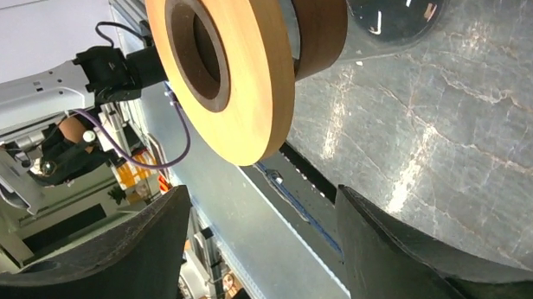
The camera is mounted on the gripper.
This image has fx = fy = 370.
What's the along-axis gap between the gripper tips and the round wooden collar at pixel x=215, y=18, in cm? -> 5.4 centimeters
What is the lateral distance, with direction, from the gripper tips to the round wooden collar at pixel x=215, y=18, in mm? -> left: 18 millimeters
